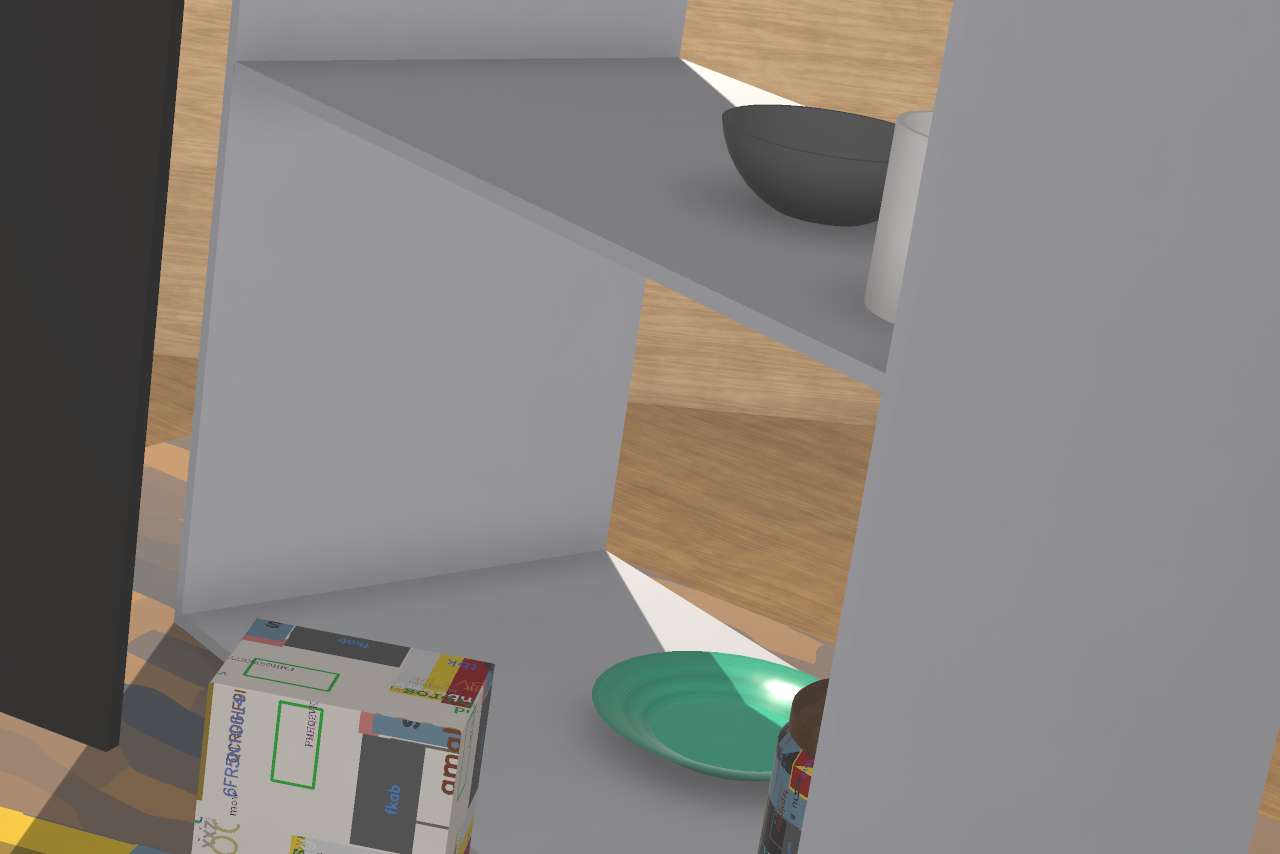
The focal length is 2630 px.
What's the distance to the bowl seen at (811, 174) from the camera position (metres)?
1.18 m or so.

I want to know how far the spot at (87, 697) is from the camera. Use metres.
That's 1.07 m.

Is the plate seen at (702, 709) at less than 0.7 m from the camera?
nope

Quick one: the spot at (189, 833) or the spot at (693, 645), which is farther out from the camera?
The spot at (693, 645), I'd say.

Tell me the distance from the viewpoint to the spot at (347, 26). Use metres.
Around 1.40 m.

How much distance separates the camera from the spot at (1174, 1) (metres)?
It's about 1.02 m away.

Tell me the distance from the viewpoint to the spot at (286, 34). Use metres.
Approximately 1.38 m.

